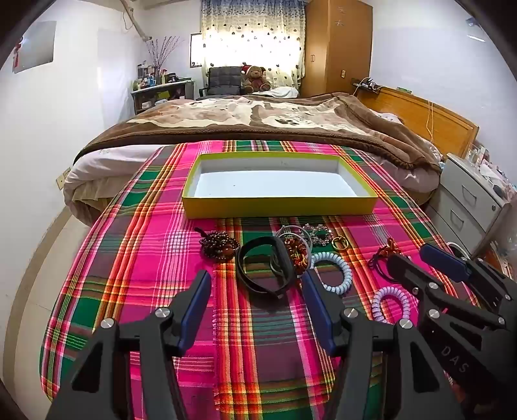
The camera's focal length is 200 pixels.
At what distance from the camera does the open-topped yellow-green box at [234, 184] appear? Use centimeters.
approx. 32.1 centimeters
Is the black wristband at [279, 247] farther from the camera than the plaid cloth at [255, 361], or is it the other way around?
the black wristband
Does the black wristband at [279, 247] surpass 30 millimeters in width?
yes
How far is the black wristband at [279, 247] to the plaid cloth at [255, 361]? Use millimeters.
approx. 108 millimeters
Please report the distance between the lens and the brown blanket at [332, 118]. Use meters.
approx. 1.179 meters
